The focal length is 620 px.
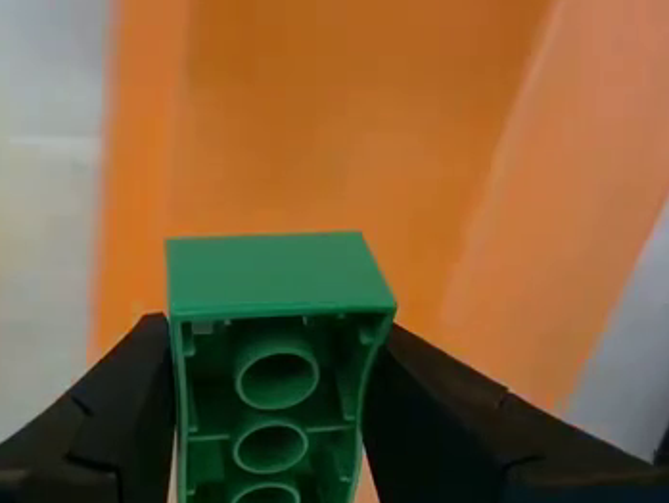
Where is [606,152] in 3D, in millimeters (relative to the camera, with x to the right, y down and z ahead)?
(87, -32, 221)

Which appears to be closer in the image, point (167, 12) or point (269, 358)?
point (269, 358)

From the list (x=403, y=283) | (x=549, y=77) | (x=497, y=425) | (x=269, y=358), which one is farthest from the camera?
(x=403, y=283)

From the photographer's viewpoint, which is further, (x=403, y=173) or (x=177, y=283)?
(x=403, y=173)

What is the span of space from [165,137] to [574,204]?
0.456ft

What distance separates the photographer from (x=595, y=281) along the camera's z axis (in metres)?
0.242

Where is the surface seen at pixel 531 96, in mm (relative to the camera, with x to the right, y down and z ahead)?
(60, -48, 208)

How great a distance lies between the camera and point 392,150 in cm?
21.2

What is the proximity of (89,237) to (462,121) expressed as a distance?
0.434 feet

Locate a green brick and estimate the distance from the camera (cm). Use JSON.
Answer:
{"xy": [276, 384], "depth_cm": 9.9}

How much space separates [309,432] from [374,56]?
13.2 centimetres

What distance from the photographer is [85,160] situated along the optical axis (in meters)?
0.200

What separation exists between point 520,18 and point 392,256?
0.085 meters

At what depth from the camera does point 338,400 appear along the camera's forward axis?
10.5 cm

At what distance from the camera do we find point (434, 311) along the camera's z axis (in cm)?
23.9

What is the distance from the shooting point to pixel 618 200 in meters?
0.229

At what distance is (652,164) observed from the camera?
0.737 feet

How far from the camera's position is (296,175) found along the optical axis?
0.212m
